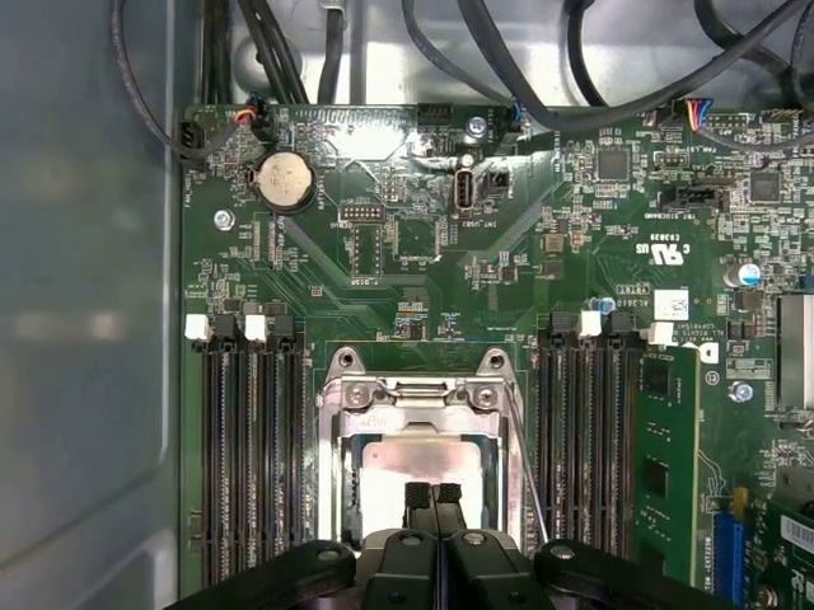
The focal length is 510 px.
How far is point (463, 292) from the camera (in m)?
0.189
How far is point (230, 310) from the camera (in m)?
0.188
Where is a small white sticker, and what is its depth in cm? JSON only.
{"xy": [670, 304], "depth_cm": 18.9}
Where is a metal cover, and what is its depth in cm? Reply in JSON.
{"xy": [413, 398], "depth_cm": 18.3}
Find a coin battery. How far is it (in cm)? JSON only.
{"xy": [286, 182], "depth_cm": 18.3}
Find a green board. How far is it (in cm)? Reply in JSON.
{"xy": [420, 243], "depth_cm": 18.9}
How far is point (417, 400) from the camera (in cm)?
18.3
